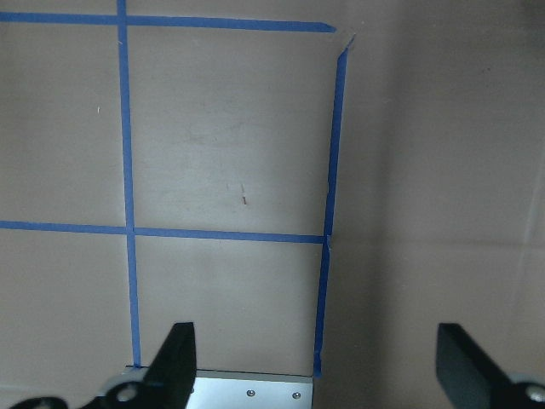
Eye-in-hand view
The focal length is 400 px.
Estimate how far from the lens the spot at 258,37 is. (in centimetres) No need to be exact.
42 centimetres, roughly.

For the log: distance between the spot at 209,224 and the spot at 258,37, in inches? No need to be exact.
Estimated: 9 inches.

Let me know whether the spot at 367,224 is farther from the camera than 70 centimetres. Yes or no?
no

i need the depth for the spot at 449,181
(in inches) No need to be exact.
18 inches, roughly.

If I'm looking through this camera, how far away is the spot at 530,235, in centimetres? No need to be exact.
That's 47 centimetres.

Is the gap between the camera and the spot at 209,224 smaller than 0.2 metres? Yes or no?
no

